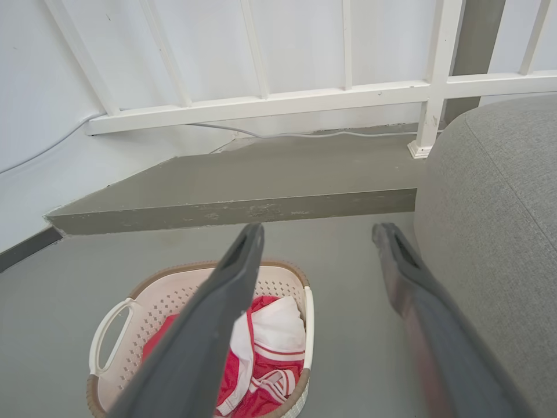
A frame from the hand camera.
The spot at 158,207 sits 73.4 centimetres from the camera.
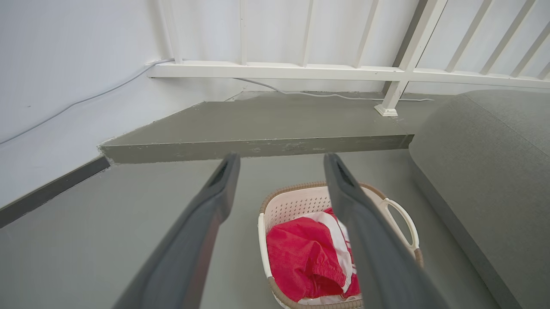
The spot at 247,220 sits 53.7 centimetres from the camera.
